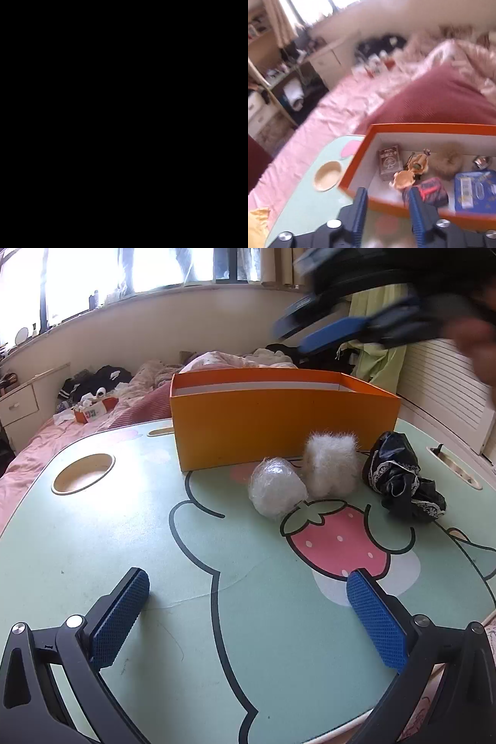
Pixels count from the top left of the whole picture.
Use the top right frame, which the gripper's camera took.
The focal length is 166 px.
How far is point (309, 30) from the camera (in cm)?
154.1
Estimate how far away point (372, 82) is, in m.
1.02
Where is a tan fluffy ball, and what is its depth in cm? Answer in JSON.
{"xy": [449, 162], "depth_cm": 23.2}
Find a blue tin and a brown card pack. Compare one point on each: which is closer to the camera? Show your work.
Blue tin: at (479, 191), depth: about 18.7 cm
Brown card pack: at (389, 162), depth: about 28.8 cm
Comparison: 18.7 < 28.8
Closer: blue tin
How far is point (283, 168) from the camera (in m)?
0.80
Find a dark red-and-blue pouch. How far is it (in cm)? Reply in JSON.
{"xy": [433, 191], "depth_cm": 20.8}
